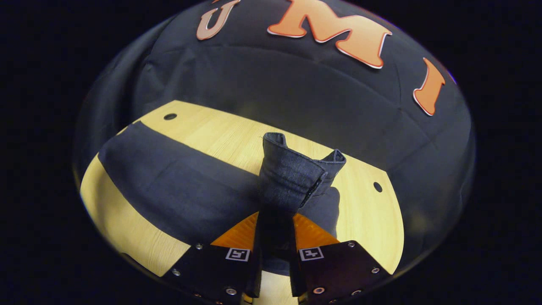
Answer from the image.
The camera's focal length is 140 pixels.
| the spot at pixel (181,88) depth (from camera) (cm) | 37.1 |
| deeper object, the spot at pixel (335,129) vs the spot at pixel (264,79) | spot at pixel (335,129) |
| the spot at pixel (230,104) distance from viewpoint (cm) | 43.6 |
| viewer distance to the spot at pixel (172,205) (cm) | 14.8 |
| est. distance the spot at pixel (230,104) to the spot at pixel (244,59) (cm) | 19.0 |
| camera depth of the spot at pixel (207,76) (cm) | 34.6 |
| depth to the spot at pixel (244,59) (cm) | 30.7 |
| distance between the spot at pixel (264,79) and the spot at pixel (172,205) (cm) | 42.7 |
